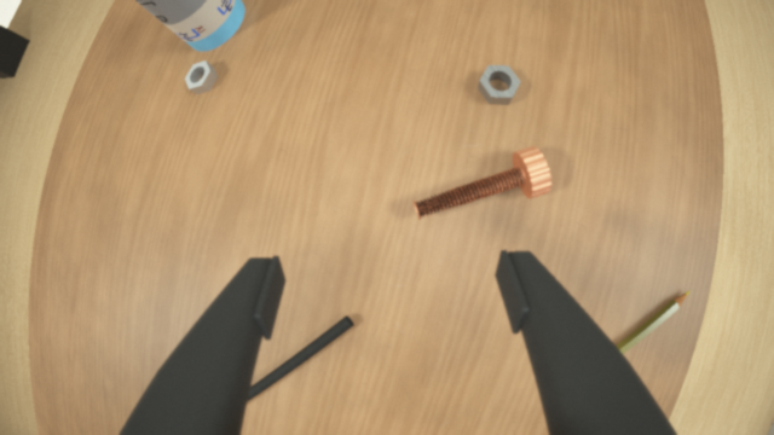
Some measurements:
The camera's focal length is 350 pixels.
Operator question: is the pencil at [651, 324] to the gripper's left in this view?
No.
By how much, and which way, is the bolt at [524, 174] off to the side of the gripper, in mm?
64 mm to the right, approximately.
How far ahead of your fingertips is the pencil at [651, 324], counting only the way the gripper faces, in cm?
Estimated 1.0 cm.
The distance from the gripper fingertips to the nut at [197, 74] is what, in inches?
7.9 in.
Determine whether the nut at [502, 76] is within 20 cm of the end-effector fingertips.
Yes.
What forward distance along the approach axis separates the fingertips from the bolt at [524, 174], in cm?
About 6.3 cm, forward only.
